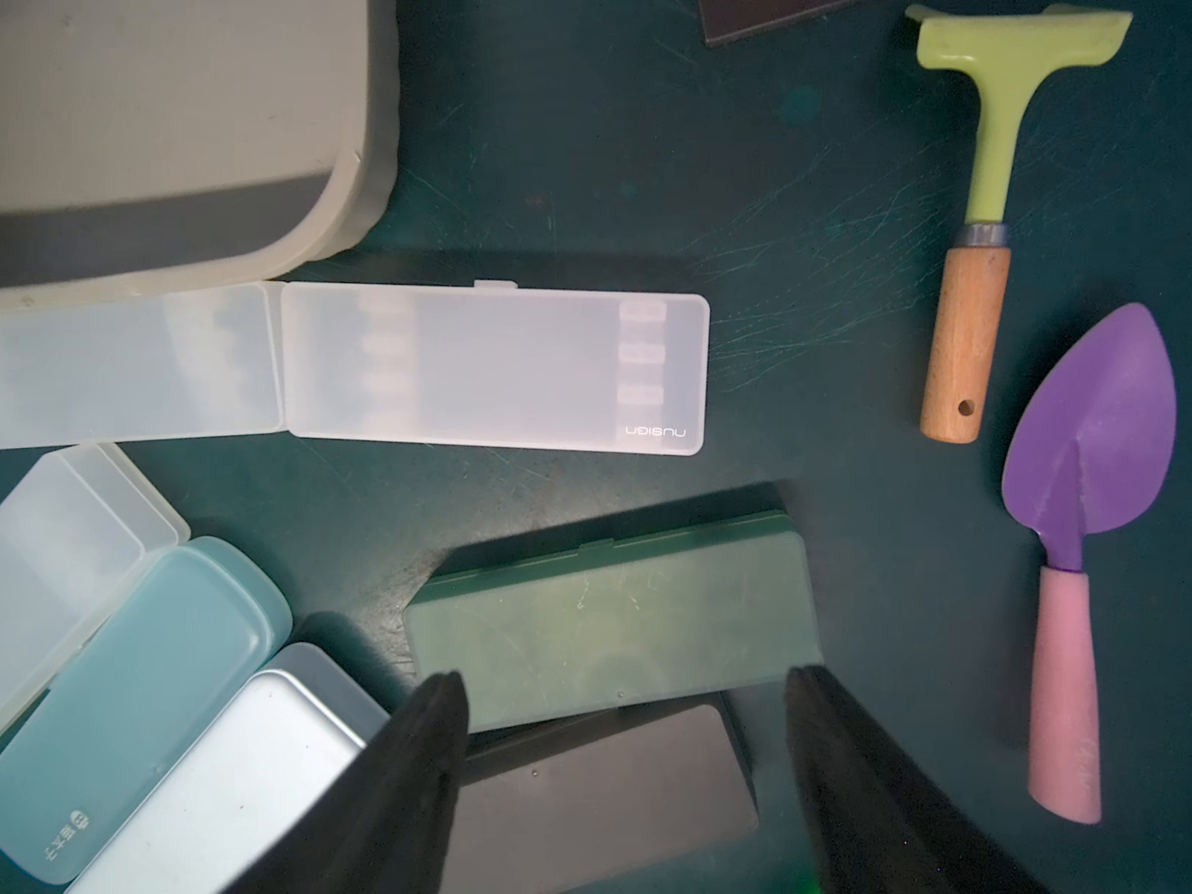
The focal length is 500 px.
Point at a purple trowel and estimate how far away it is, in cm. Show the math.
Pixel: (1093, 433)
Edge pixels: (1028, 765), (1117, 309)
Apparent size = √((1117 − 1028)² + (765 − 309)²) = 465 px
True size ≈ 20.2 cm
Distance from the camera = focal length × true size ÷ apparent size = 500 × 20.2 ÷ 465 = 21.7 cm
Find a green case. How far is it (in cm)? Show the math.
Pixel: (611, 626)
Edge pixels: (414, 659), (810, 589)
Apparent size = √((810 − 414)² + (659 − 589)²) = 402 px
True size ≈ 19.3 cm
Distance from the camera = focal length × true size ÷ apparent size = 500 × 19.3 ÷ 402 = 24.0 cm
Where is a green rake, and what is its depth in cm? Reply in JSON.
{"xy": [965, 332], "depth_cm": 21.6}
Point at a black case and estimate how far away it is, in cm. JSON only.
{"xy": [596, 790], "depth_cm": 25.4}
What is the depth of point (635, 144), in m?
0.236
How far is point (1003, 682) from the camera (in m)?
0.258
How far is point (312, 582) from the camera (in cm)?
27.1
